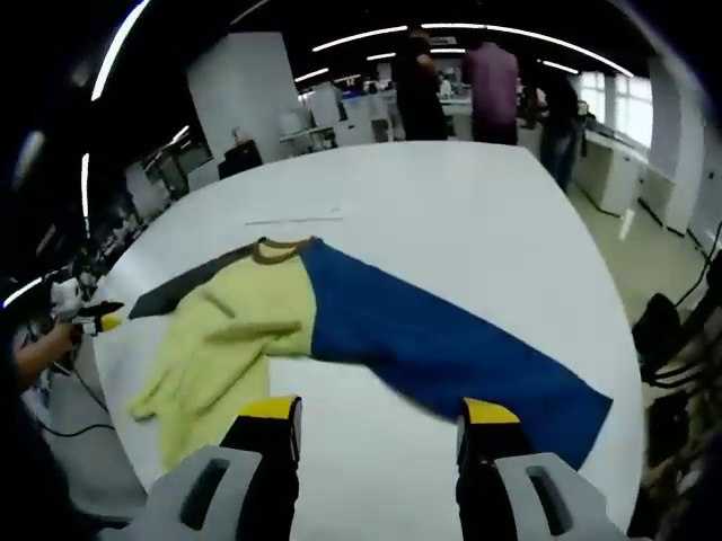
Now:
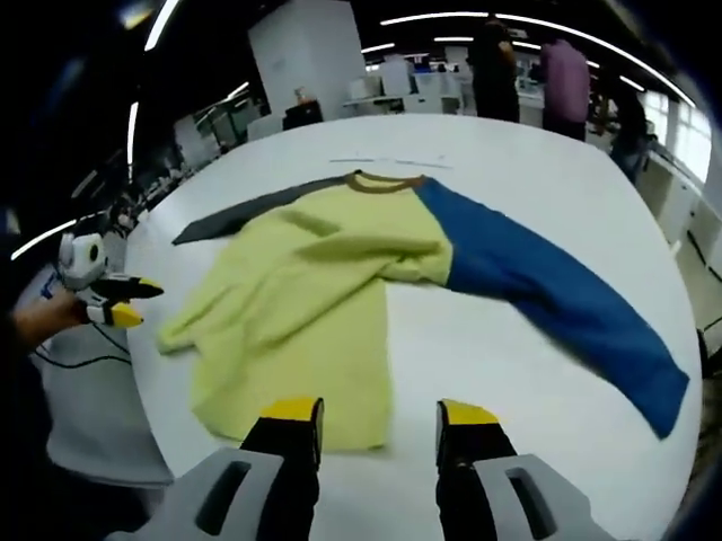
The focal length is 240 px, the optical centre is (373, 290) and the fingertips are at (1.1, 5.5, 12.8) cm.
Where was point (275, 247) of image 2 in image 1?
[199, 327]
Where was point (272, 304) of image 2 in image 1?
[195, 384]
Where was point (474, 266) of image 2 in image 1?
[333, 336]
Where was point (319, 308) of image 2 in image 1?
[227, 382]
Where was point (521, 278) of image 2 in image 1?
[375, 343]
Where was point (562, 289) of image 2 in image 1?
[421, 344]
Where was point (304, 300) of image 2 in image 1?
[215, 378]
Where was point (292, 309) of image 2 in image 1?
[209, 386]
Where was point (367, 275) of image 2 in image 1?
[254, 353]
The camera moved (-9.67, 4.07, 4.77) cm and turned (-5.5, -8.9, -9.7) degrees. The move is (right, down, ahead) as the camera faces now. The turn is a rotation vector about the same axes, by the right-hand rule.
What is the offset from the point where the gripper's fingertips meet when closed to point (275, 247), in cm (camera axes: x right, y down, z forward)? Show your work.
Match in image 1: (199, 327)
Lens distortion: too large to triangulate
Depth by eye ≈ 28.6 cm
Right of the camera ≈ -12.6 cm
Down from the camera ≈ -5.6 cm
Offset = (right, down, depth) - fingertips = (-12.6, -5.6, 28.6) - (1.1, 5.5, 12.8) = (-13.7, -11.1, 15.8) cm
Between the fingers? no
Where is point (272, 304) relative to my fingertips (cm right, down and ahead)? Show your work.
Match in image 1: (195, 384)
Lens distortion: too large to triangulate
Depth by eye ≈ 20.5 cm
Right of the camera ≈ -9.3 cm
Down from the camera ≈ 1.3 cm
Offset = (right, down, depth) - fingertips = (-9.3, 1.3, 20.5) - (1.1, 5.5, 12.8) = (-10.4, -4.2, 7.7) cm
Between the fingers? no
